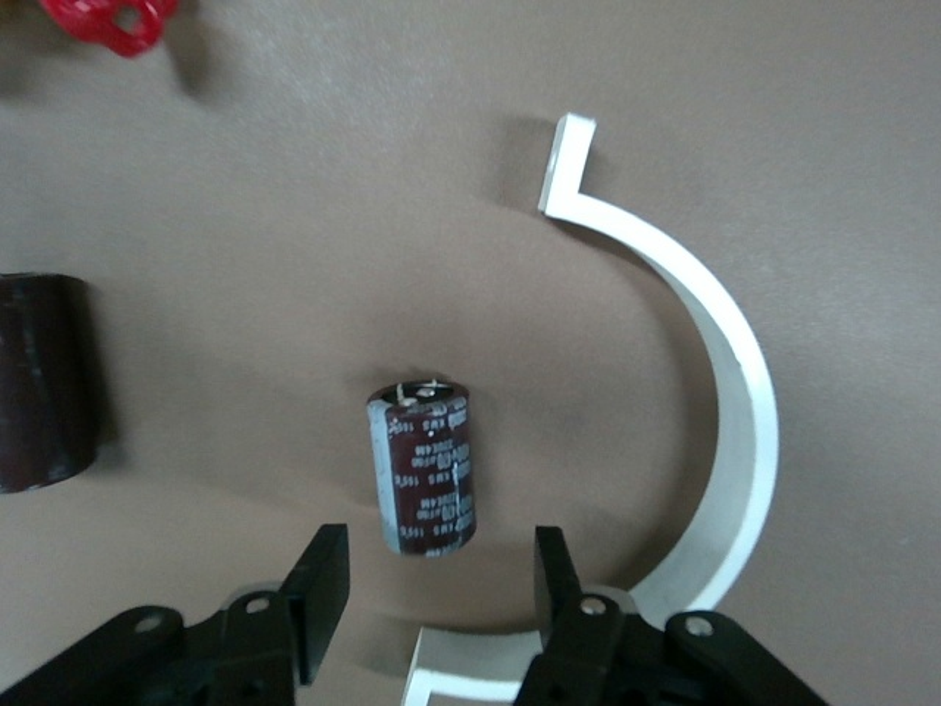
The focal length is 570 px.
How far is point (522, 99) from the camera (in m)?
0.16
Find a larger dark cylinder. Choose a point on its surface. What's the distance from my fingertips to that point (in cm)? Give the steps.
Where the fingertips would meet: at (439, 574), depth ≈ 16.4 cm
Larger dark cylinder: at (46, 381), depth ≈ 16.7 cm
Ahead = object depth − fingertip depth = 16.7 − 16.4 = 0.3 cm
Right of the fingertips ≈ -11.7 cm
Down from the fingertips ≈ -5.6 cm
Straight-line distance = √(ahead² + right² + down²) = √(0.3² + (-11.7)² + (-5.6)²) = 13.0 cm
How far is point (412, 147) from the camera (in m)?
0.17
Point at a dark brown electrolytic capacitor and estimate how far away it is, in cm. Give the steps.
Position in the image: (427, 468)
Opposite edges: (417, 382), (427, 556)
Span in pixels = √((427 − 417)² + (556 − 382)²) = 174 px
Actual span ≈ 5.2 cm
Depth = focal length × actual span ÷ span in pixels = 570 × 5.2 ÷ 174 = 17.0 cm
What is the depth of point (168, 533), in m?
0.20
